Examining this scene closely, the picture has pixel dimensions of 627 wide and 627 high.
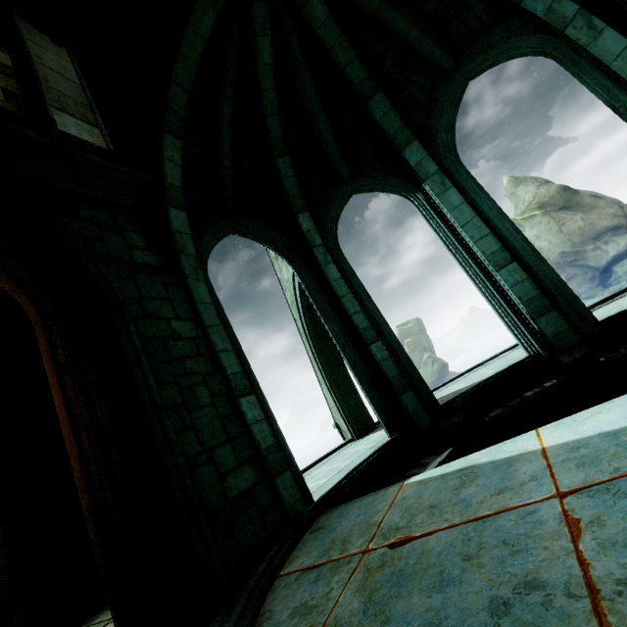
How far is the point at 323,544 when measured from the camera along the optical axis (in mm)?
3400

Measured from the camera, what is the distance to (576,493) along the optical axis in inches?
78.4

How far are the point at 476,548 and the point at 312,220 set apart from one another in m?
6.70

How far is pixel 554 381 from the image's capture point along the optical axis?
20.7 feet

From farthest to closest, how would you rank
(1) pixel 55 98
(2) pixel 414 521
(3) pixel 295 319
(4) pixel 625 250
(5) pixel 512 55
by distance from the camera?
(4) pixel 625 250
(3) pixel 295 319
(5) pixel 512 55
(1) pixel 55 98
(2) pixel 414 521

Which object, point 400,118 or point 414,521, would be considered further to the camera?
point 400,118

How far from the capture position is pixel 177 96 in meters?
5.47

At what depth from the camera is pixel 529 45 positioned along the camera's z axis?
5812mm

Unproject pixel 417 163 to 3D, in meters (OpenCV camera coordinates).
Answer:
(2.40, -3.46, 7.21)

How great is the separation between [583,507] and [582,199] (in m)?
54.1

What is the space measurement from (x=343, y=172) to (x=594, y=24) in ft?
16.0

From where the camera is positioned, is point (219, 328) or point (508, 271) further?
point (508, 271)

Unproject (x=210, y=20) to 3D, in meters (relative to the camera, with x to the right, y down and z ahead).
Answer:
(-1.72, -4.90, 5.23)

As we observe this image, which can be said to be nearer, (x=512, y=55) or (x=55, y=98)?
(x=55, y=98)

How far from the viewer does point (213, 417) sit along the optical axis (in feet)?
13.5

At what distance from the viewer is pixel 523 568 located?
1654 millimetres

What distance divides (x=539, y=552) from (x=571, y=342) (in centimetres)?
570

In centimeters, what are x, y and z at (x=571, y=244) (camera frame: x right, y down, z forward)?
(3314, -887, 4025)

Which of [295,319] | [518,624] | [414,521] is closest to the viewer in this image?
[518,624]

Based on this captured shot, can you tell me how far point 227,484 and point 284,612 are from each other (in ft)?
4.96

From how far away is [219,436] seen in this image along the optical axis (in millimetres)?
4039

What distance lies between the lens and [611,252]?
3734 centimetres

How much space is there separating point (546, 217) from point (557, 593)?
174 feet
